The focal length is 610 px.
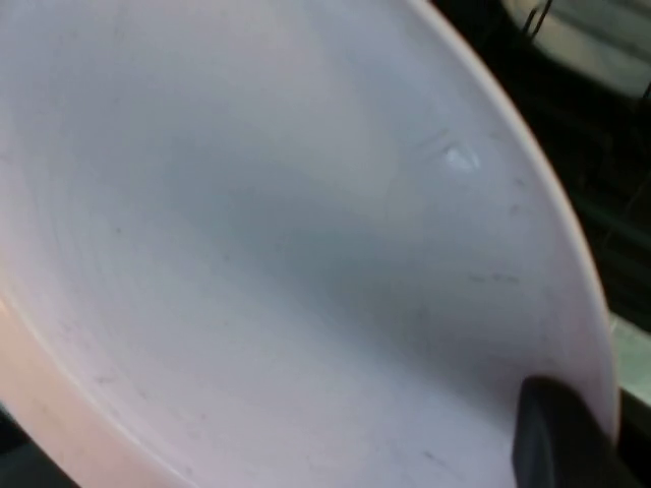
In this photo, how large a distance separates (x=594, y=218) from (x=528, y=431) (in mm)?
350

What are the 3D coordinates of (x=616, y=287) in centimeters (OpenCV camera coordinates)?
(20.4, 2.5, 42.3)

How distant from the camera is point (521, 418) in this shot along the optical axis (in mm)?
113

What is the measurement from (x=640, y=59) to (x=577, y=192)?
0.093 meters

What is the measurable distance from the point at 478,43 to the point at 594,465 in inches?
16.73

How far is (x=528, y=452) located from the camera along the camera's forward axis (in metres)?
0.107

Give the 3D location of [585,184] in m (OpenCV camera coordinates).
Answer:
(0.185, -0.046, 0.428)

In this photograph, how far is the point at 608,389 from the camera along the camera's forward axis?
4.08 inches

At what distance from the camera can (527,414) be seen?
0.109 m

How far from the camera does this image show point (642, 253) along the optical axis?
397mm

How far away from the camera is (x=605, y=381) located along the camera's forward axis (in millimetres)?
104

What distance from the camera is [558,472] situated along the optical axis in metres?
0.083

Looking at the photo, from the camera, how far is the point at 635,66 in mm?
405

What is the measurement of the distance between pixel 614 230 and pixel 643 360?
0.085 m

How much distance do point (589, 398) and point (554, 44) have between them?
1.293 ft

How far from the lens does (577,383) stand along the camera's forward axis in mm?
109

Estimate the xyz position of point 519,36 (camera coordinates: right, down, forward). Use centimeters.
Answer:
(14.7, -15.7, 45.1)
